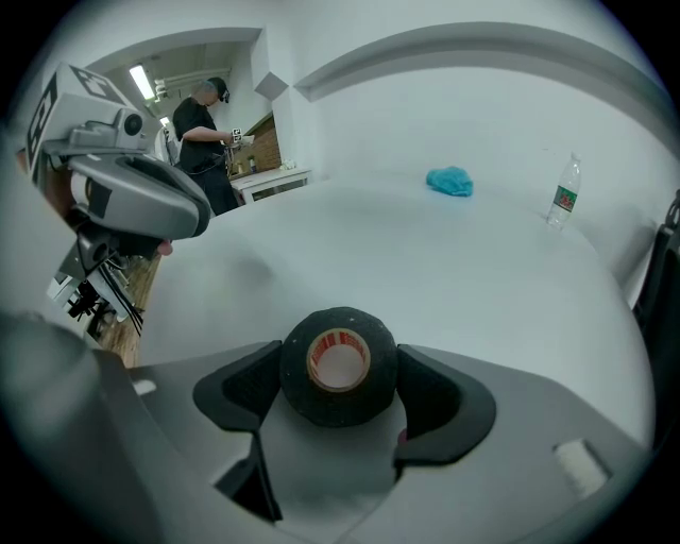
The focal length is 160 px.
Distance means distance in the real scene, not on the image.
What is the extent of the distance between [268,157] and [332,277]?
2679mm

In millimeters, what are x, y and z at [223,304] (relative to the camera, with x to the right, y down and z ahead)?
(-128, 40, 151)

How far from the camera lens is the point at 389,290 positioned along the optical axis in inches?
5.85

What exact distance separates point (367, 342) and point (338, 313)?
2.9 cm

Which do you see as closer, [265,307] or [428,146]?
[265,307]

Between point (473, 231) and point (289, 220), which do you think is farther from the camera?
point (289, 220)

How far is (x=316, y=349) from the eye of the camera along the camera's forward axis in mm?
103

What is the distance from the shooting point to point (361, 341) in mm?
102

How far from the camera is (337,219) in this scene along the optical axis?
0.942 feet

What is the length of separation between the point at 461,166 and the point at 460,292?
82.4cm

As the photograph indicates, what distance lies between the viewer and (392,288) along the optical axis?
15.0 cm

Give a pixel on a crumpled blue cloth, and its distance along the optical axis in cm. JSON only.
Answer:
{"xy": [449, 182], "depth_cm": 38.3}

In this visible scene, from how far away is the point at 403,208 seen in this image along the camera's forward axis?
0.31 metres

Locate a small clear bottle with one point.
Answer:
(565,191)

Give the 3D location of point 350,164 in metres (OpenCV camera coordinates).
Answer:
(0.069, -0.776, 1.075)

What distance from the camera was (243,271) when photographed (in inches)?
7.55

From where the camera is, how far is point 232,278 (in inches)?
7.19

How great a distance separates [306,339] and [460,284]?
0.16 metres
